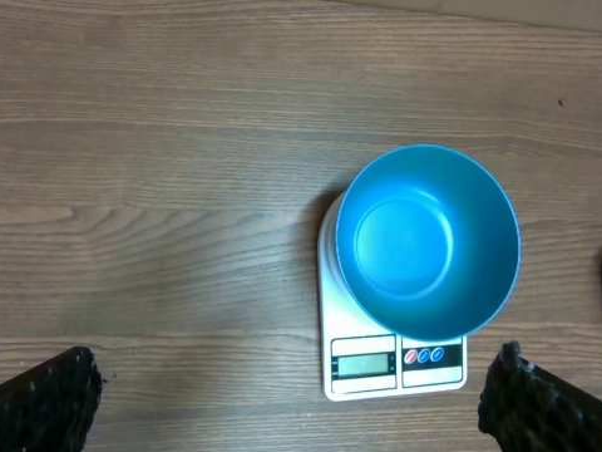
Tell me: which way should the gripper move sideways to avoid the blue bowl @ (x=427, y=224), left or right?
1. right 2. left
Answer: 2
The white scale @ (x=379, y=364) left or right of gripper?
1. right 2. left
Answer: 1
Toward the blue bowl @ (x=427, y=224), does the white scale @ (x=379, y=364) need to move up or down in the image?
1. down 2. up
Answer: 2
